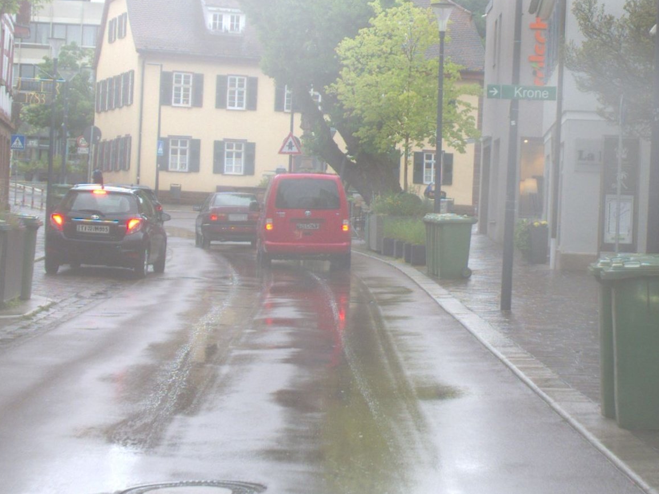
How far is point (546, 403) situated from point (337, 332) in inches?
892

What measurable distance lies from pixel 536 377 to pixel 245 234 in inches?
1281

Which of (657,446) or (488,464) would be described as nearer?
(488,464)

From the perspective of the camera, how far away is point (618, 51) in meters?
32.7

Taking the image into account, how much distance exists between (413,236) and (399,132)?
16.8 feet

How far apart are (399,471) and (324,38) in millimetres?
44905

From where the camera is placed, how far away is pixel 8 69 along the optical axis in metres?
49.8

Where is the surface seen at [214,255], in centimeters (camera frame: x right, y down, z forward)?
(-239, 17, 4081)

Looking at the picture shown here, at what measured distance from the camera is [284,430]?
1235 centimetres

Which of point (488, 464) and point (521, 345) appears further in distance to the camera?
point (521, 345)

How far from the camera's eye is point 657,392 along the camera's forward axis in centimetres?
1222

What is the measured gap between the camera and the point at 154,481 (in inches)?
404

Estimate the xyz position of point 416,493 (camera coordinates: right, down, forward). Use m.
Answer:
(0.44, 1.24, 9.92)

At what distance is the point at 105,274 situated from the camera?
105ft

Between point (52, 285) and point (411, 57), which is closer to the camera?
point (52, 285)

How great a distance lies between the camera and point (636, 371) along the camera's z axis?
12.2 m

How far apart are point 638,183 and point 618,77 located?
1853mm

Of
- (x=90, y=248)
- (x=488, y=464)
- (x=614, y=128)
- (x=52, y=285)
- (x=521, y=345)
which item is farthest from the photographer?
(x=614, y=128)

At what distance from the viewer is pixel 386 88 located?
4687 cm

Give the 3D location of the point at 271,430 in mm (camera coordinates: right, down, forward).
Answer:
(-367, 1154, 12356)

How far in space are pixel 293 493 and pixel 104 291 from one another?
1798 centimetres

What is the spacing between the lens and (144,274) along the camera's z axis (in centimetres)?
3216

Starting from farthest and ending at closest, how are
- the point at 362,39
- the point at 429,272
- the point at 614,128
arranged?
the point at 362,39 → the point at 614,128 → the point at 429,272
